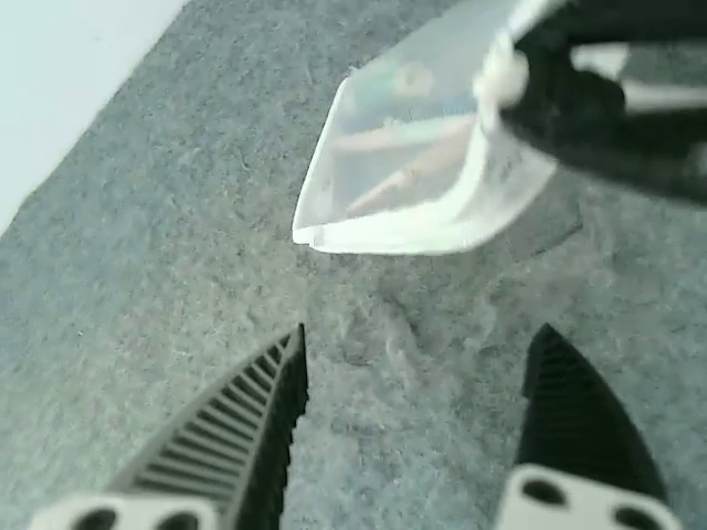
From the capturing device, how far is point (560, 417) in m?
0.093

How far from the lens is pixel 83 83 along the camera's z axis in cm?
48.3

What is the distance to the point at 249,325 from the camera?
13.09 inches

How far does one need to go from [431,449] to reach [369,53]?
0.868 feet

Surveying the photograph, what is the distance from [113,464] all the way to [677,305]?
1.242ft

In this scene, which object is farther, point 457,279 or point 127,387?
point 127,387

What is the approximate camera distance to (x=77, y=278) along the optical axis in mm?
429

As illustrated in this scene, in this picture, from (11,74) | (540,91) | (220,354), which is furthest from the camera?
(11,74)

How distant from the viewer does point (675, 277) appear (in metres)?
0.258

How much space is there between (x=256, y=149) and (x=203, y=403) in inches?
12.31

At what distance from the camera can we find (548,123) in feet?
0.379

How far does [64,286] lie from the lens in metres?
0.433

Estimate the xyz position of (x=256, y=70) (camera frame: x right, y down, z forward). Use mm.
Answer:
(-80, -164, 415)

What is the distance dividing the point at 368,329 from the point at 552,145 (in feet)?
0.649

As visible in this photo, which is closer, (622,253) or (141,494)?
(141,494)

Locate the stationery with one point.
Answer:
(403, 166)

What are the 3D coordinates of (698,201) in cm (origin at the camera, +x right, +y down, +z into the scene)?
(6.8, -1.3, 9.8)

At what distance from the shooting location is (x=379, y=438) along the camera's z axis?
0.283m
